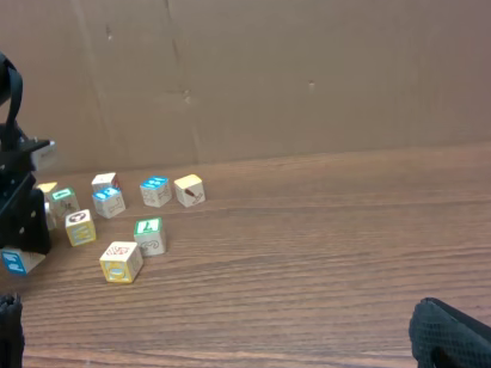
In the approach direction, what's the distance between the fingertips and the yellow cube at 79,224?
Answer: About 33.0cm
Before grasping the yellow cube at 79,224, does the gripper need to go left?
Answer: Yes
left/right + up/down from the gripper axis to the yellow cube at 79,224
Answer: 18.1cm left, 18.0cm down
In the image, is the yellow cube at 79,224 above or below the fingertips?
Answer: Above
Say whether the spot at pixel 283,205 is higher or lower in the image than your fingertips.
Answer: Higher
